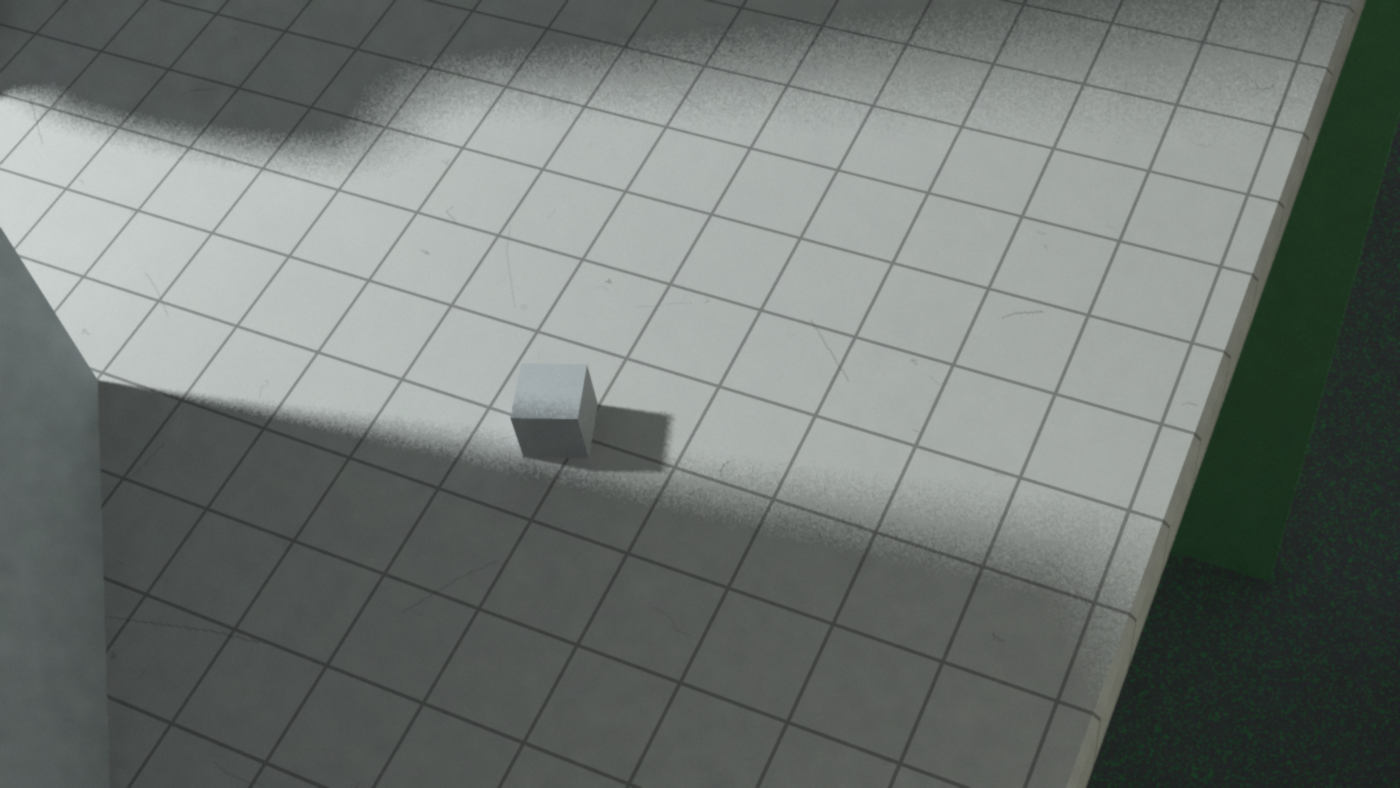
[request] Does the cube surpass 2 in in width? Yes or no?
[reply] No.
